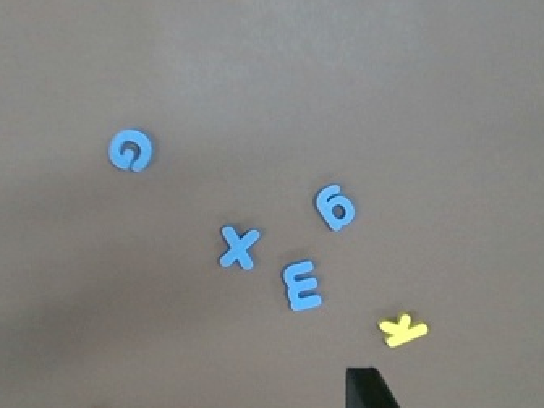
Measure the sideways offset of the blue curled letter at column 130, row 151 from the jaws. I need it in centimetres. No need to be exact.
Left: 4 cm.
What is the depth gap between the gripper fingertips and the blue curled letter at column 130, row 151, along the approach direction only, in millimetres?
328 mm.
